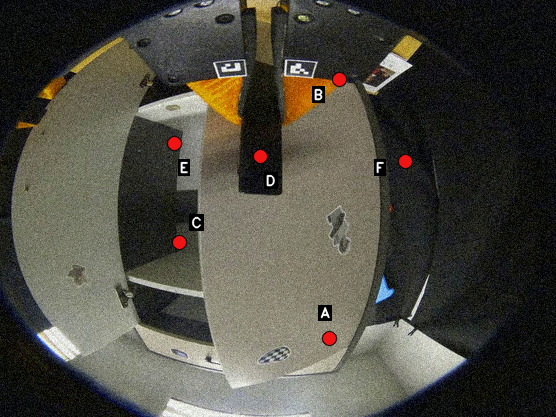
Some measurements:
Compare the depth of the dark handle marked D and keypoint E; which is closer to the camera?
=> The dark handle marked D.
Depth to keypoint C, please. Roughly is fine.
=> Around 54 cm.
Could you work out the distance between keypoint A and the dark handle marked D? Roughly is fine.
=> Around 35 cm.
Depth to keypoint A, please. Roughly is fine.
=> Around 24 cm.
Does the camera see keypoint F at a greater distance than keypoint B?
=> Yes.
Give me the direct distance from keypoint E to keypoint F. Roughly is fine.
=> Around 89 cm.
